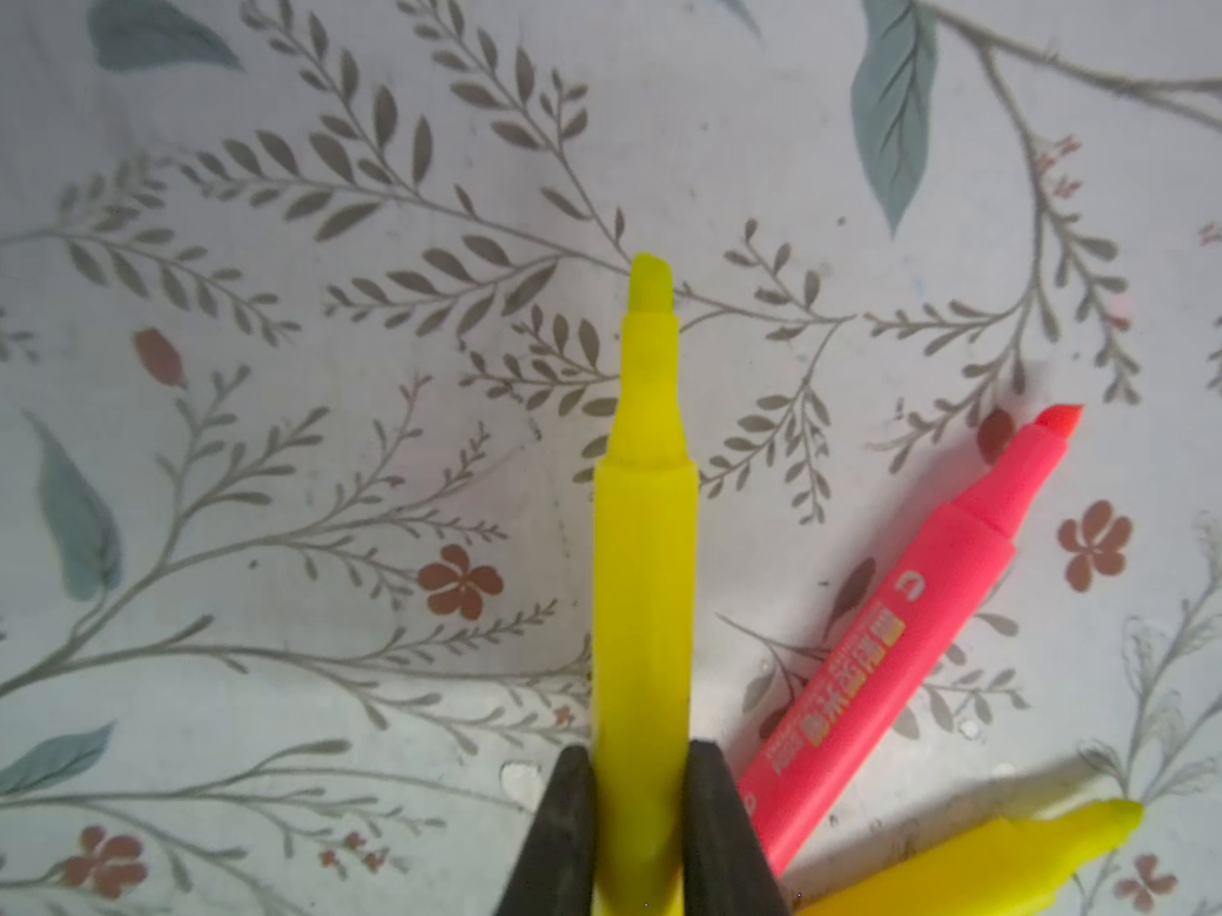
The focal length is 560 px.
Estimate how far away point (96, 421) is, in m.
0.101
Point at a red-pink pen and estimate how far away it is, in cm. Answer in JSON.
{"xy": [903, 631], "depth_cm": 10.3}
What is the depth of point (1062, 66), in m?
0.100
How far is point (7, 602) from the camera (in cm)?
10.5
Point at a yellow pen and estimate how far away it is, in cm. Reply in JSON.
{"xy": [645, 544], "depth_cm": 7.8}
